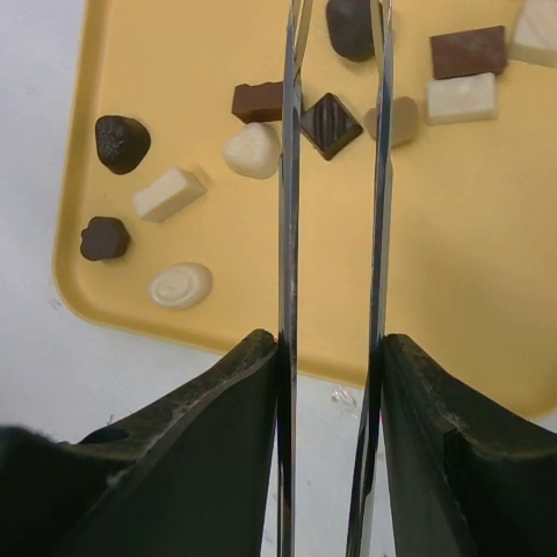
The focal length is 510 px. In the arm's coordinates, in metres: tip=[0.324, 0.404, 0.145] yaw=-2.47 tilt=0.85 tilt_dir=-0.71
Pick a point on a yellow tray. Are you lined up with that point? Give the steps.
Yellow tray: pixel (511, 182)
Spot straight below the gripper: (382, 300)
Error right in the image: about 0.067 m
Error up in the image: about 0.063 m
Image right, in the arm's axes = (cos(yaw), sin(yaw)) = (cos(-2.47), sin(-2.47)) = (-0.783, -0.622)
Image up, in the arm's axes = (-sin(yaw), cos(yaw)) = (0.622, -0.783)
Move = error right * image right + error up * image up = 0.067 * (-0.783, -0.622) + 0.063 * (0.622, -0.783) = (-0.013, -0.091) m
New position = tip + move = (0.324, 0.404) + (-0.013, -0.091) = (0.311, 0.313) m
Distance to move = sqrt((-0.013)^2 + (-0.091)^2) = 0.092 m
Lined up (within 0.02 m)? 0.092 >= 0.02, so no
